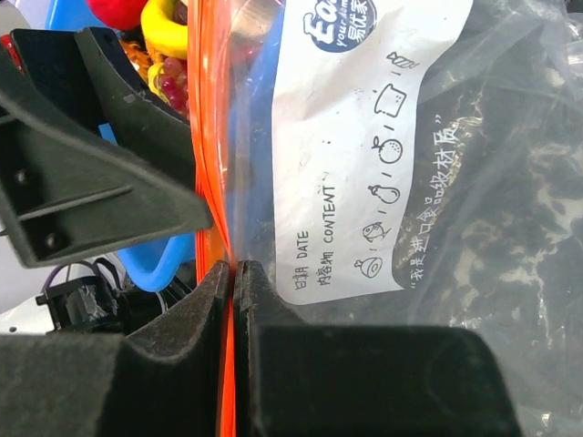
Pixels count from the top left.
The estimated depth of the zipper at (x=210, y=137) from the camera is 145 millimetres.
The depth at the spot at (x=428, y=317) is 297 millimetres.
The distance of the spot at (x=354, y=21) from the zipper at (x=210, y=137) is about 77 millimetres.
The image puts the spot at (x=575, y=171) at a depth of 254 millimetres.
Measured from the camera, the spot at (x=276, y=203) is 178 millimetres away.
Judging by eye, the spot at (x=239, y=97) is 157 millimetres from the camera.
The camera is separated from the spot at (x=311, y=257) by 188 millimetres.
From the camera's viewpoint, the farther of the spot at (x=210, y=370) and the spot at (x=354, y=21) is the spot at (x=354, y=21).
